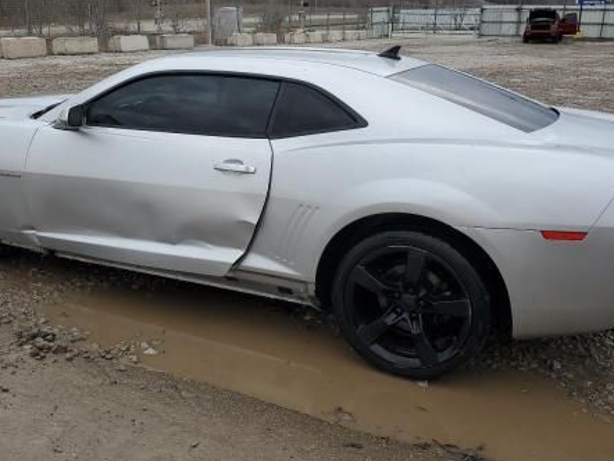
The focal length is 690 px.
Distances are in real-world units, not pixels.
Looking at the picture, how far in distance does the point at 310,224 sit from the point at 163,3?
118ft

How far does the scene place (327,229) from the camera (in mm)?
3221

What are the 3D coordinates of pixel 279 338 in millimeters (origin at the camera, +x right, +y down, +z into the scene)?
(-147, 577, 3700)

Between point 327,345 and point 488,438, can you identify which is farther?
point 327,345

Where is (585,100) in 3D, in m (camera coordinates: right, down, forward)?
(5.06, -2.37, 12.71)

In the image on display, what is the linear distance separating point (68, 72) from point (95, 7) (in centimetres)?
1374

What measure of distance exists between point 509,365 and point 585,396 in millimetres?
379

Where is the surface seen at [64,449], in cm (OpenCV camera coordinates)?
(-96, 86, 270)

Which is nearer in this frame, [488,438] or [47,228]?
[488,438]

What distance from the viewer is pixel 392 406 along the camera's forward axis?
3112 mm

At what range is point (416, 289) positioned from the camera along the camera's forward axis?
3.14m

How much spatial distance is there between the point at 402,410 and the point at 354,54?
2.06 m

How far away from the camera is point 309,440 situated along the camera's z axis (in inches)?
112

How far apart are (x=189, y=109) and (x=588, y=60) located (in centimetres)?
2473

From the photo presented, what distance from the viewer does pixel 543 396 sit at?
3.25m

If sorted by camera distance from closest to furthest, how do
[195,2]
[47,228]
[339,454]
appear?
[339,454] → [47,228] → [195,2]

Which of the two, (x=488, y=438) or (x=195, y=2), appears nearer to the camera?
(x=488, y=438)

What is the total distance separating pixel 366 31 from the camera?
4859cm

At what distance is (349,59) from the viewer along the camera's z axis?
379 cm

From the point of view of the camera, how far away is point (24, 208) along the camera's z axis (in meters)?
3.99

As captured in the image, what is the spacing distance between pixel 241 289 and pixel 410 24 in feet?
203

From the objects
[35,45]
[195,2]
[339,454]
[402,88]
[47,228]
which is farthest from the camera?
[195,2]

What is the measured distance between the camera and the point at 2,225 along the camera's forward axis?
4120mm
